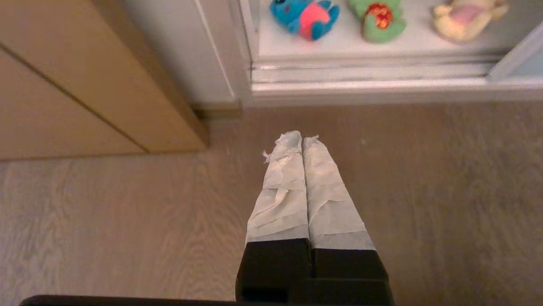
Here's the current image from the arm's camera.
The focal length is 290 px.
Measured in 3D, the distance from the spot at pixel [469, 218] to the spot at pixel [126, 236] is 85.7 centimeters.
In this photo, of the spot at pixel [172, 92] and the spot at pixel [421, 84], the more distant one is the spot at pixel [421, 84].
From the spot at pixel [421, 84] to the spot at pixel [503, 198] it is 34.8 centimeters.
The photo places the spot at pixel [222, 150] at a depth of 79.9 centimeters.
The Euclidean distance from the spot at pixel [172, 92] to the spot at pixel [459, 40] measures 72.6 centimeters.
The distance between the camera and the spot at pixel [469, 218] comes out to 69.8 centimeters.
From the viewpoint of this photo, the spot at pixel [503, 198] is 71.0 centimeters away.
